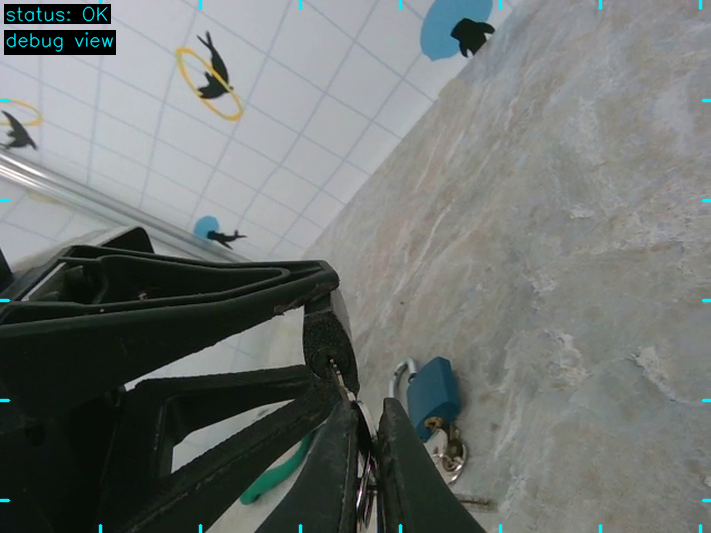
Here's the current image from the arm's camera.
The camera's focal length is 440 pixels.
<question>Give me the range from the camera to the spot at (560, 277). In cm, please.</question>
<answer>21 centimetres.</answer>
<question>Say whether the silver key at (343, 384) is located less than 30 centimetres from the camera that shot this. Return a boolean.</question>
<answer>True</answer>
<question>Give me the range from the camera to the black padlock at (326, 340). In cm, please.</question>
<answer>11 centimetres.</answer>
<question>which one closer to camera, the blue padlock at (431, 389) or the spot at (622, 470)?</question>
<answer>The spot at (622, 470).</answer>
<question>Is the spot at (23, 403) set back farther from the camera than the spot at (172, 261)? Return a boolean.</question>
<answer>False</answer>
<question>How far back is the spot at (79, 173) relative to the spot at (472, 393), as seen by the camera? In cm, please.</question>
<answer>49 centimetres.</answer>
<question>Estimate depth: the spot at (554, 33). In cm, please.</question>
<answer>32 centimetres.</answer>
